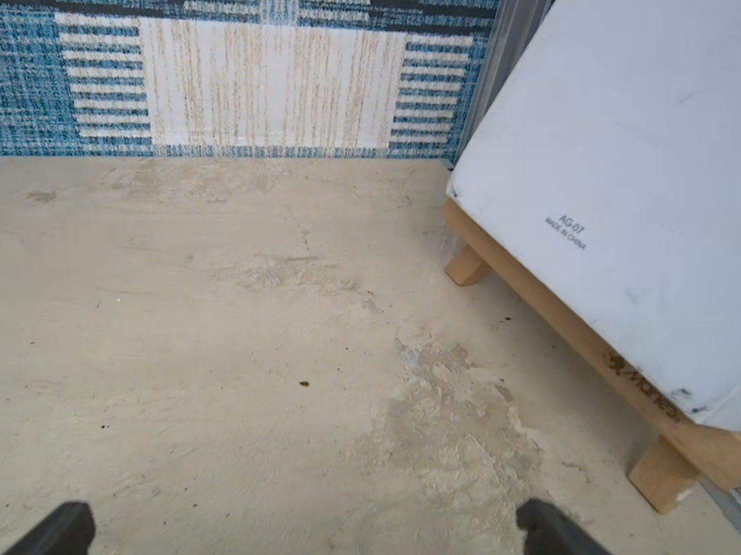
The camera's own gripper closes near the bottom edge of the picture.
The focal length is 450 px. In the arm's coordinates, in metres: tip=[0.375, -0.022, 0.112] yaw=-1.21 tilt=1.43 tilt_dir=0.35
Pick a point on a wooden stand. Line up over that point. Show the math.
Wooden stand: pixel (691, 451)
Going straight down, the gripper lands: below the image
Error right in the image: about 0.160 m
Error up in the image: about 0.065 m
Image right, in the arm's axes = (cos(yaw), sin(yaw)) = (cos(-1.21), sin(-1.21)) = (0.353, -0.936)
Image up, in the arm's axes = (-sin(yaw), cos(yaw)) = (0.936, 0.353)
Move = error right * image right + error up * image up = 0.160 * (0.353, -0.936) + 0.065 * (0.936, 0.353) = (0.117, -0.127) m
Target = tip + move = (0.375, -0.022) + (0.117, -0.127) = (0.492, -0.149) m
Length of the move = sqrt(0.117^2 + (-0.127)^2) = 0.173 m
Lined up already (within 0.02 m)? 0.173 >= 0.02, so no
